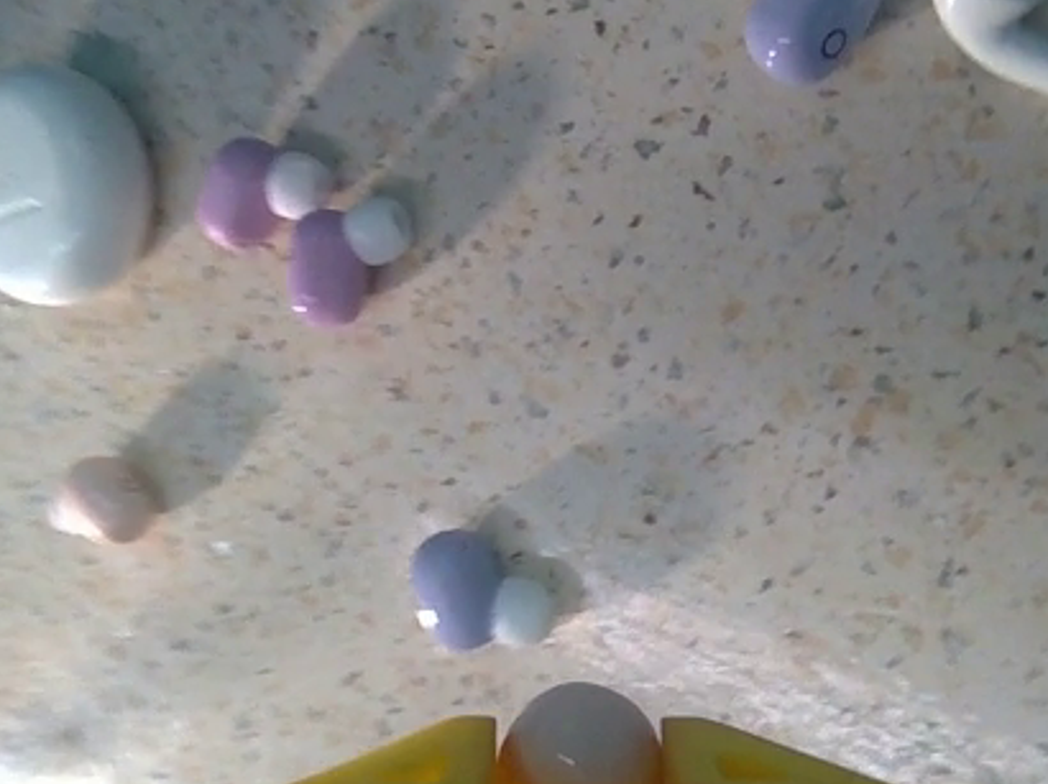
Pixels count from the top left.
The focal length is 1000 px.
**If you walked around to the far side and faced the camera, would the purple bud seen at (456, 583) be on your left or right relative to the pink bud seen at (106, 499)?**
Left.

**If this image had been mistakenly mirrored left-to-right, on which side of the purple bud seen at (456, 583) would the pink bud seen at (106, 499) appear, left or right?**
Right.

